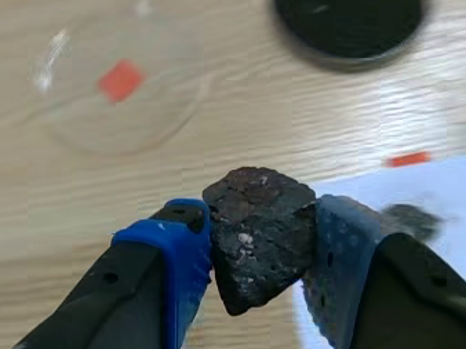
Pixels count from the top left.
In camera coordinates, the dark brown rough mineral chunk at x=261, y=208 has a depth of 12.6 cm.
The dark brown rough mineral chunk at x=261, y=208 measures 2.4 cm across.
